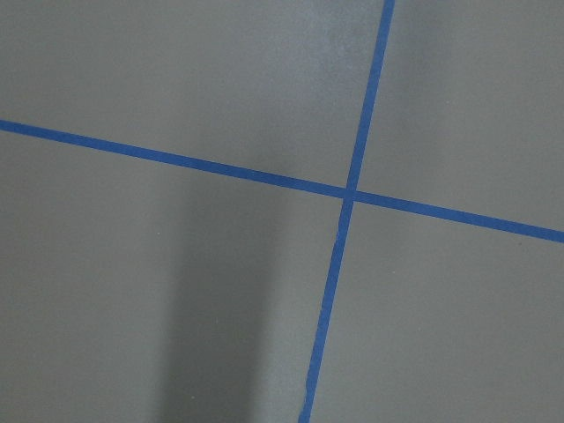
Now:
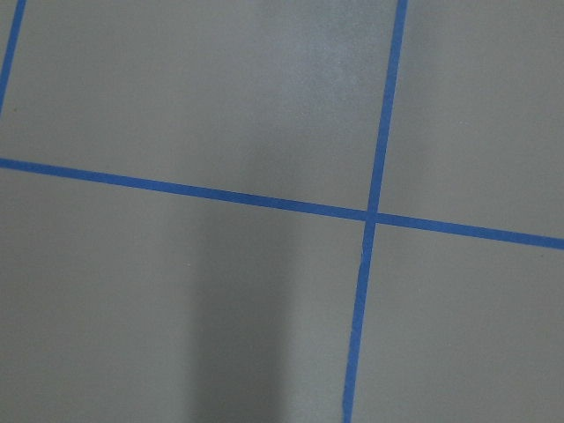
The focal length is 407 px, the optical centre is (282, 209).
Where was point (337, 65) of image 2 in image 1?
[325, 35]
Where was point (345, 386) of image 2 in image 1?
[312, 365]
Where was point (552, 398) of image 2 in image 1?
[519, 388]
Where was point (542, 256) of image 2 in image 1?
[520, 243]
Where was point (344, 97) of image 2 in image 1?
[329, 69]
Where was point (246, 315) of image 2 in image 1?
[215, 288]
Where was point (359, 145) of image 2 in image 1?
[342, 120]
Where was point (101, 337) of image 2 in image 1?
[66, 302]
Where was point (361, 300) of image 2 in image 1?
[334, 279]
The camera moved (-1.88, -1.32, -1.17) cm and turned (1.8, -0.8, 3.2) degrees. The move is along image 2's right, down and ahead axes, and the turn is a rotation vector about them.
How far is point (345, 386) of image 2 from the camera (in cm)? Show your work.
Match in image 1: (312, 365)
Lens distortion: small
Without the rotation = (312, 365) rotated by (-1.8, 0.8, -3.2) degrees = (327, 378)
Parallax in x = 327 - 345 = -18 px
Pixels from centre = 327 - 282 = 45 px
Depth = (focal length · move right - pixels from centre · move ahead) / parallax = (407 · (-1.88) - 45 · (-1.17)) / (-18) = (-765.16 - (-52.65)) / (-18) = -712.51 / (-18) = 39.6 cm
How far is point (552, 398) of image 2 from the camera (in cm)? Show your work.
Match in image 1: (519, 388)
Lens distortion: small
Without the rotation = (519, 388) rotated by (-1.8, 0.8, -3.2) degrees = (540, 391)
Parallax in x = 540 - 552 = -12 px
Pixels from centre = 540 - 282 = 258 px
Depth = (focal length · move right - pixels from centre · move ahead) / parallax = (407 · (-1.88) - 258 · (-1.17)) / (-12) = (-765.16 - (-301.86)) / (-12) = -463.3 / (-12) = 38.6 cm
